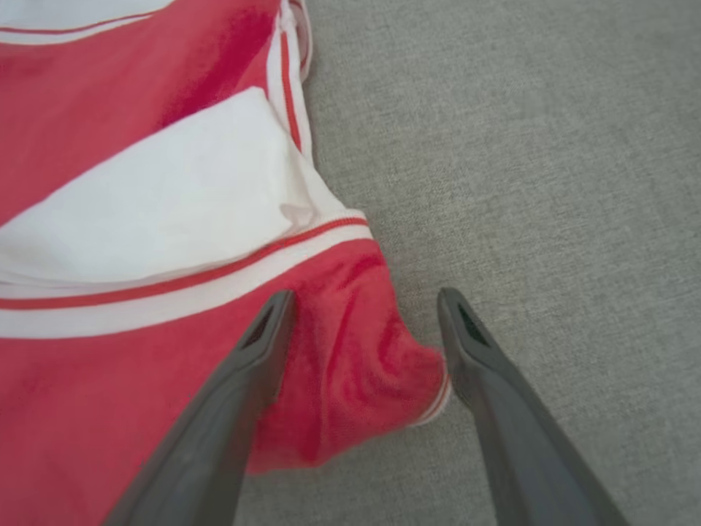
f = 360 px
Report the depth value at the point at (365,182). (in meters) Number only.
0.133

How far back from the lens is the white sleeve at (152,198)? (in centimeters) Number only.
13.3

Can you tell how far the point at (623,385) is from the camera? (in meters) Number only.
0.099

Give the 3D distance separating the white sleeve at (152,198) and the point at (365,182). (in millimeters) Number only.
75

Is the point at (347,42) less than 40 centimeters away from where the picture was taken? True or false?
true

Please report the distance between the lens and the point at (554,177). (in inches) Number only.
4.9

